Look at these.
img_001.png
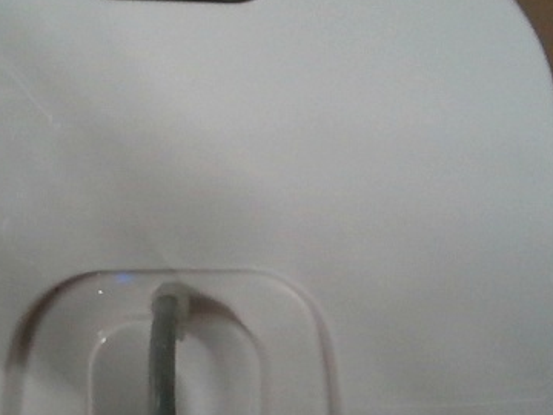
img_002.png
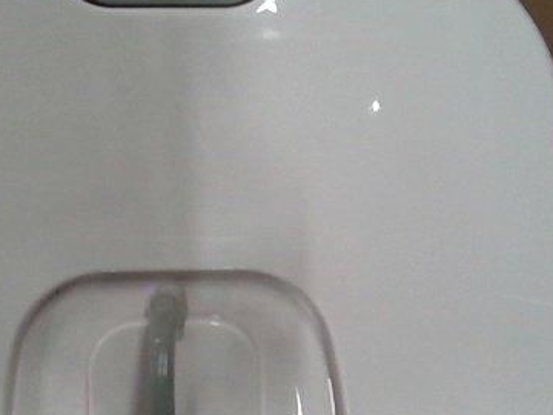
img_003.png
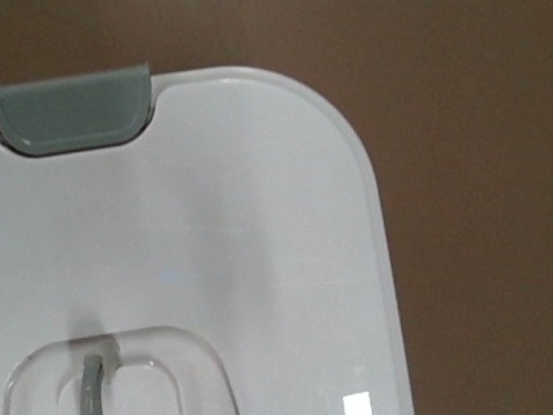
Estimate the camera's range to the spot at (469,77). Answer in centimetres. 43.0
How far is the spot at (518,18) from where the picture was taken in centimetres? 44.0
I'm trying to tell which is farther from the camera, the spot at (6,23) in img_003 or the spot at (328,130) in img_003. spot at (6,23) in img_003
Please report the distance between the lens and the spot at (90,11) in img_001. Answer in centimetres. 15.7
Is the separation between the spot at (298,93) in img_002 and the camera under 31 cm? yes
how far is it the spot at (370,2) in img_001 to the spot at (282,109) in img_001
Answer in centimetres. 3.8
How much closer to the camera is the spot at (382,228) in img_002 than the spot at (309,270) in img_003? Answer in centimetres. 6.6
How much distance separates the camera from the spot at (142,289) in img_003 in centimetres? 23.0
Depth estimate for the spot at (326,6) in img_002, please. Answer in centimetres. 17.8
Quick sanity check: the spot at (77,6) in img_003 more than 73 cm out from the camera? no
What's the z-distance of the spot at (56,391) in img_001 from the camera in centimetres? 15.5
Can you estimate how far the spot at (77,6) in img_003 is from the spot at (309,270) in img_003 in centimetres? 26.4
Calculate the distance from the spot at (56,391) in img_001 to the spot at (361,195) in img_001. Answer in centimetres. 10.0
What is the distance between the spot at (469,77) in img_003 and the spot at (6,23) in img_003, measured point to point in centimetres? 31.3
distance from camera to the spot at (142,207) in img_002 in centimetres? 16.5
